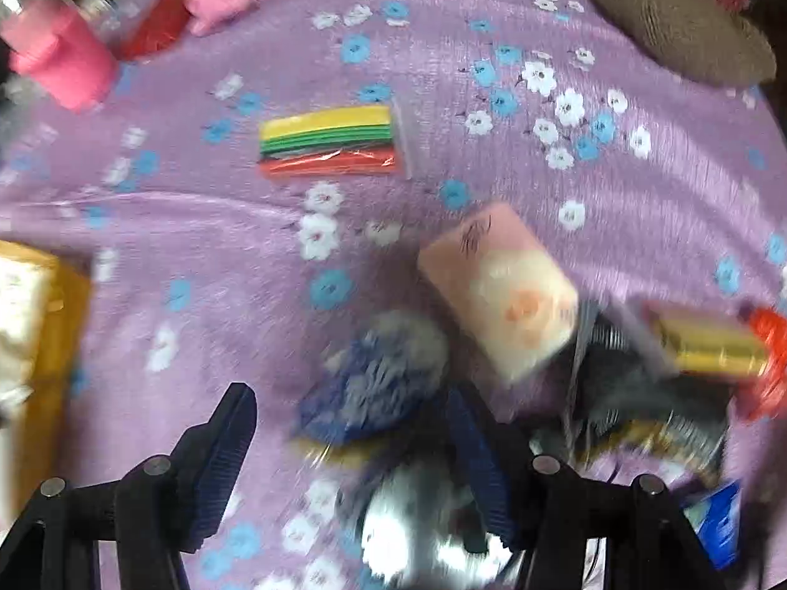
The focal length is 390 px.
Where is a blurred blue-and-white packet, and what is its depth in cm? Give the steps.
Location: (376, 379)
Edges: (312, 439), (438, 324)
Span in pixels = √((438 - 312)² + (439 - 324)²) = 171 px
Actual span ≈ 8.1 cm
Depth = focal length × actual span / span in pixels = 390 × 8.1 / 171 = 18.5 cm
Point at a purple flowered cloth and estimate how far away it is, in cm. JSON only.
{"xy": [432, 67], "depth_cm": 22.9}
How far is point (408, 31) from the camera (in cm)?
24.3
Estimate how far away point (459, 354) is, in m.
0.175
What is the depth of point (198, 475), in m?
0.073
